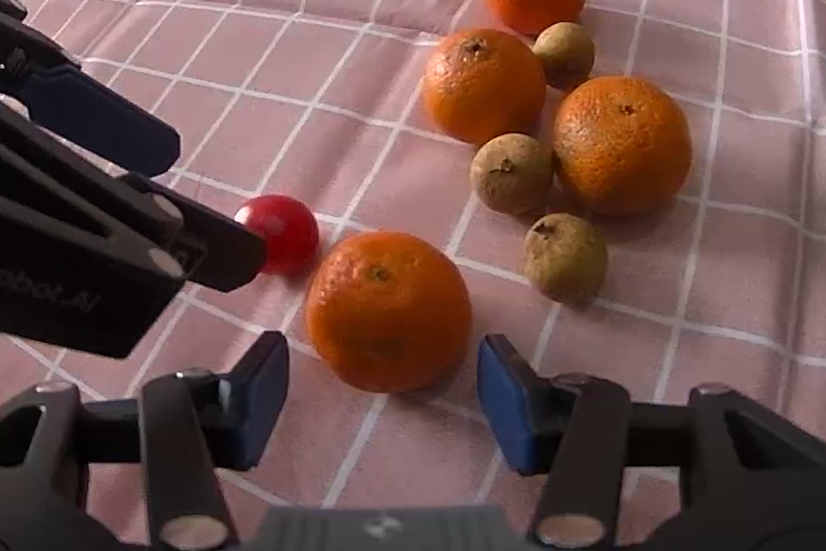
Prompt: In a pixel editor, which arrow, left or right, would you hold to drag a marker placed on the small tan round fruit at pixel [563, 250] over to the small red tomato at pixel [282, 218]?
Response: left

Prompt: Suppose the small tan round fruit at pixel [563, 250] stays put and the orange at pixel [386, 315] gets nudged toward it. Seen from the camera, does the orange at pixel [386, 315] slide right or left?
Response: right

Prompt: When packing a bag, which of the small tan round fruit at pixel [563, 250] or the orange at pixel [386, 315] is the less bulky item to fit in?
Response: the small tan round fruit

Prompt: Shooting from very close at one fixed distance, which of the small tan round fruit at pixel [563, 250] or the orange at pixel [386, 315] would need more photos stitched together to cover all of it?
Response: the orange

